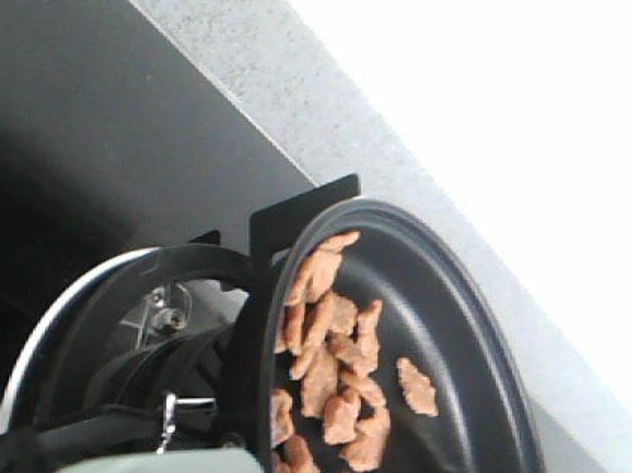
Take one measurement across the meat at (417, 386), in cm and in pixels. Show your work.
Actual size ~ 2.2 cm
Opposite edges: (409, 359), (426, 415)
Apparent size = sqrt((426 - 409)**2 + (415 - 359)**2) = 59 px
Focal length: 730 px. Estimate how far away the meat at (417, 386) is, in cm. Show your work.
Depth = focal length * actual size / apparent size = 730 * 2.2 / 59 = 27.2 cm
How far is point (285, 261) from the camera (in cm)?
19.0
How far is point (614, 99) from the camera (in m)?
0.41
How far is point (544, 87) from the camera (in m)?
0.41
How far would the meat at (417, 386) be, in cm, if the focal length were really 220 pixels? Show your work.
Depth = focal length * actual size / apparent size = 220 * 2.2 / 59 = 8.2 cm
